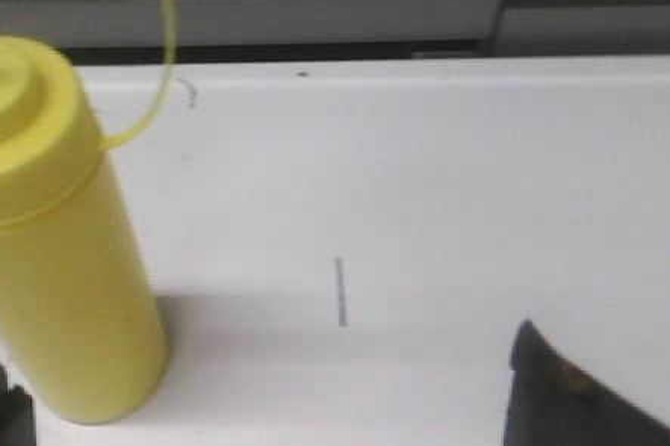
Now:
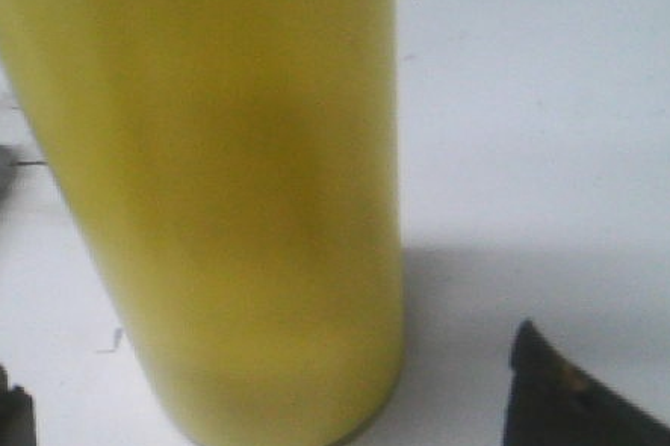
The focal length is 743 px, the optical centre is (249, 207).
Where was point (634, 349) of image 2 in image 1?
[279, 349]
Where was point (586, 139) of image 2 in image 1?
[277, 221]
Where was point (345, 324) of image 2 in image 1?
[129, 360]
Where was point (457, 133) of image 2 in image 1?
[208, 216]
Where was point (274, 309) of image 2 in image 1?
[94, 361]
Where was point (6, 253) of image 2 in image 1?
out of view
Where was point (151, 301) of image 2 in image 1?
[36, 362]
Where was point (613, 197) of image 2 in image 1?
[285, 259]
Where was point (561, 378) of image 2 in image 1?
on the gripper
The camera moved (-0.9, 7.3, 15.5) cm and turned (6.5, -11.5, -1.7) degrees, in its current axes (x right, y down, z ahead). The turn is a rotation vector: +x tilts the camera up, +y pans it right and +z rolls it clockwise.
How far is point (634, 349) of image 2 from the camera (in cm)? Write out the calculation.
In image 1: (279, 349)
Lens distortion: small
Without the rotation = (279, 349) rotated by (-6.5, 11.5, 1.7) degrees = (429, 448)
Shift in x = 429 − 634 = -205 px
Pixels from centre = 429 − 249 = 180 px
Depth = (focal length × move right − pixels from centre × move ahead) ÷ shift = (743 × (-0.9) − 180 × 15.5) ÷ (-205) = (-668.7 − 2790) ÷ (-205) = -3458.7 ÷ (-205) = 16.9 cm
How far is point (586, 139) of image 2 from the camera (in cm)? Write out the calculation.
In image 1: (277, 221)
Lens distortion: small
Without the rotation = (277, 221) rotated by (-6.5, 11.5, 1.7) degrees = (429, 311)
Shift in y = 311 − 139 = 172 px
Pixels from centre = 311 − 207 = 104 px
Depth = (focal length × move down − pixels from centre × move ahead) ÷ shift = (743 × 7.3 − 104 × 15.5) ÷ 172 = (5423.9 − 1612) ÷ 172 = 3811.9 ÷ 172 = 22.2 cm
